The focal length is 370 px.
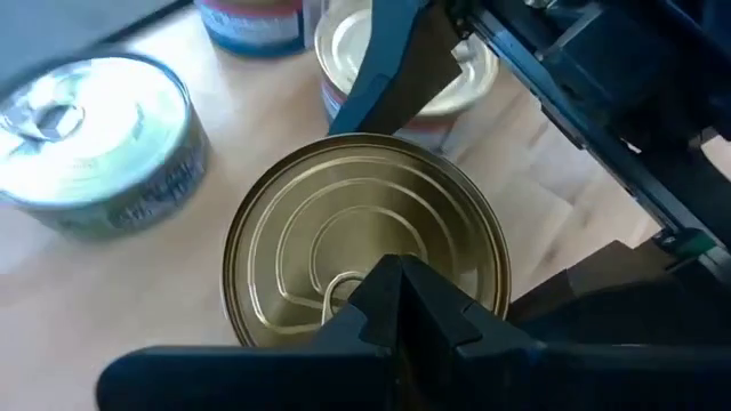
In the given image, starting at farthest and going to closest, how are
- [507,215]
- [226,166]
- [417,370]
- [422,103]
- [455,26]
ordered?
1. [507,215]
2. [226,166]
3. [422,103]
4. [455,26]
5. [417,370]

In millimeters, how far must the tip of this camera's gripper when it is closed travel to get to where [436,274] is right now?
21

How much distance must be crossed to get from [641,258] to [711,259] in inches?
0.74

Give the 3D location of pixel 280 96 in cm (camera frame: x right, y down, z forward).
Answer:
(-4.8, -6.1, 20.0)

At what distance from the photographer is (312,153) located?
0.372 feet

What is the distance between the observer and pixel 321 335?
0.200 ft

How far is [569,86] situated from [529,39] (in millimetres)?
19

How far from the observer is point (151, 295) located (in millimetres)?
151

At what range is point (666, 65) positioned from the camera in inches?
3.26

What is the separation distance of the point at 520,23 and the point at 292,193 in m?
0.082

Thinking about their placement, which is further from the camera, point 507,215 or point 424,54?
point 507,215

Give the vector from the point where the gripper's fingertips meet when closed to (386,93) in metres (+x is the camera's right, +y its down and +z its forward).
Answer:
(-0.004, -0.056, 0.008)

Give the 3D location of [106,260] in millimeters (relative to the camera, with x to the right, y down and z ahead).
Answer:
(-111, 22, 156)

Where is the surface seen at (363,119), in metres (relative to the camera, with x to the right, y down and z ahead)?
(-0.001, -0.030, 0.122)

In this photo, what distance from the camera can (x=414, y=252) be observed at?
11.4 centimetres

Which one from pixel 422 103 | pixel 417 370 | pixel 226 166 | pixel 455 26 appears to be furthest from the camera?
pixel 226 166

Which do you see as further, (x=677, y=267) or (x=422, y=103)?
(x=422, y=103)

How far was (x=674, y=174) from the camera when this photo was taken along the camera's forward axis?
94mm

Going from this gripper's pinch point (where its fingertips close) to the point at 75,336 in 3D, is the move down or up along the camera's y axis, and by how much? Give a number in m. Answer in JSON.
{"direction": "down", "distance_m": 0.031}

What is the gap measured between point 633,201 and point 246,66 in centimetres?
25.5

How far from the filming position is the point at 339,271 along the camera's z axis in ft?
0.365

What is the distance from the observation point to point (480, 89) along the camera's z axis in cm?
18.2

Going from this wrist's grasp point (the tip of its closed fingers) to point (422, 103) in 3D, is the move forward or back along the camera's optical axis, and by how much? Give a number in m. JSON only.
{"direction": "forward", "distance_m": 0.029}

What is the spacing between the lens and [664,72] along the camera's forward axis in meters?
0.083

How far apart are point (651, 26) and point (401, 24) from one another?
60mm

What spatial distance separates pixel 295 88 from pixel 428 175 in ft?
0.389
